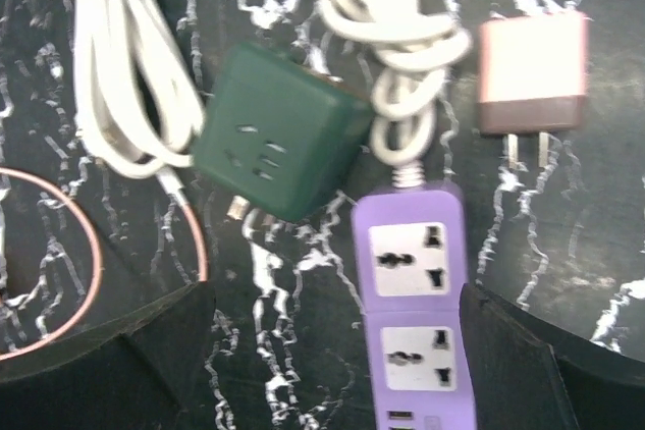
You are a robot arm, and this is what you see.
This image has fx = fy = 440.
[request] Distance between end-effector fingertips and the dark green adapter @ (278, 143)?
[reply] 6.5 centimetres
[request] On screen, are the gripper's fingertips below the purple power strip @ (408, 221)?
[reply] yes
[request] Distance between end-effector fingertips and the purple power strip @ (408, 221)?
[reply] 6.2 centimetres
